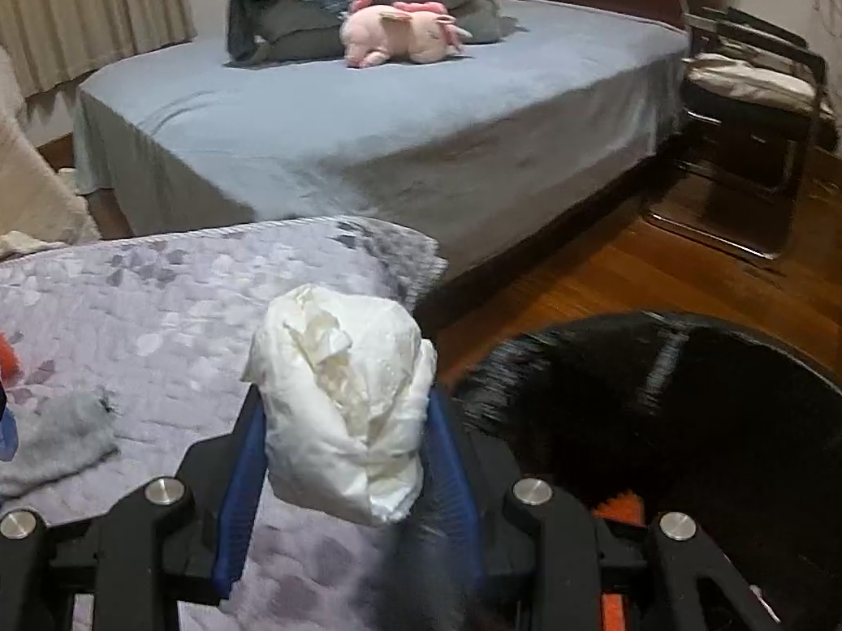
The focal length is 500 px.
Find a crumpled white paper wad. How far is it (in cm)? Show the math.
Pixel: (341, 395)
Edge pixels: (261, 396), (426, 415)
Apparent size = √((426 − 261)² + (415 − 396)²) = 166 px
Physical size ≈ 3.7 cm
Distance from the camera = focal length × physical size / apparent size = 500 × 3.7 / 166 = 11.1 cm
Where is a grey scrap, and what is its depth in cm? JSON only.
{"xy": [58, 439], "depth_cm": 27.4}
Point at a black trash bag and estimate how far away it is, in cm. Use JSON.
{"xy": [710, 436], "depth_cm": 28.0}
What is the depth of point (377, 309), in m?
0.122
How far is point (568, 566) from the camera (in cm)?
5.7
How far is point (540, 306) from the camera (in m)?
1.057
